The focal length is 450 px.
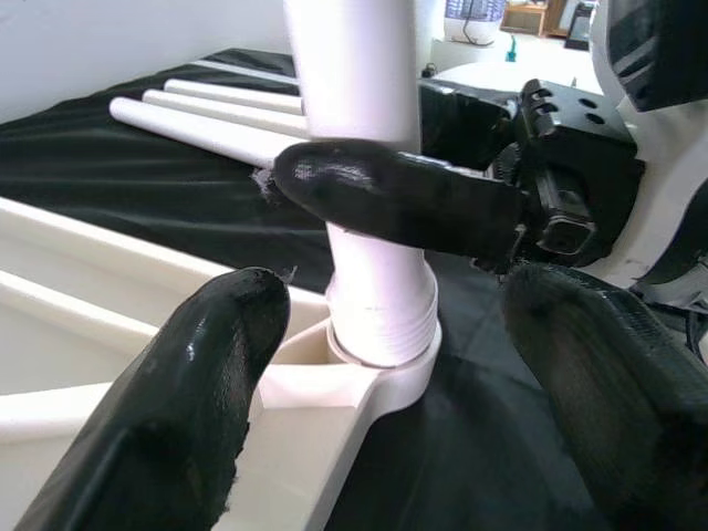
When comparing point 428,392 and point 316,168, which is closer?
point 316,168

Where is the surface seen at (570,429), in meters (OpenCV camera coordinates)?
(0.036, 0.028, 0.075)

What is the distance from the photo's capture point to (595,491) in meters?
0.068

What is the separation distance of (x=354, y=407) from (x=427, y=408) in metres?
0.052

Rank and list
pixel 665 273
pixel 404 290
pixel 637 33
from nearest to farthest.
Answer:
pixel 637 33 < pixel 665 273 < pixel 404 290

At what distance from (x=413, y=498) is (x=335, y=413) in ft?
0.161

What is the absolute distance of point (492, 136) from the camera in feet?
0.540

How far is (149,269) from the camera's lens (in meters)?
0.251

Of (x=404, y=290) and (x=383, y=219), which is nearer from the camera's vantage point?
(x=383, y=219)

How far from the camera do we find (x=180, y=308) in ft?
0.244

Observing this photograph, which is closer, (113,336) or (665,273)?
(665,273)

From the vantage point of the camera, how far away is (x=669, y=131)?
121 mm

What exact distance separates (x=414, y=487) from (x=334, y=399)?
0.052m

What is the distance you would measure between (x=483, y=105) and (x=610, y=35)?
4.4 centimetres

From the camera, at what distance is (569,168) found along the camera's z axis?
12.8 cm

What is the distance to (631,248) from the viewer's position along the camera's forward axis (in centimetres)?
13.6

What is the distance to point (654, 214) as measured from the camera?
0.129 metres

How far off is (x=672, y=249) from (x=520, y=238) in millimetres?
50

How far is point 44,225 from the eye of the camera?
0.916 ft

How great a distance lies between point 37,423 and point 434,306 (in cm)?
16.9

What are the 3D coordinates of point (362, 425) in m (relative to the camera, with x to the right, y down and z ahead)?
(0.002, 0.070, 0.195)

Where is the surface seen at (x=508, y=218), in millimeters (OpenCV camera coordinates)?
(42, -13, 125)

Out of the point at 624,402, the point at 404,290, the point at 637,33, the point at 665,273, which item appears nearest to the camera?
the point at 624,402
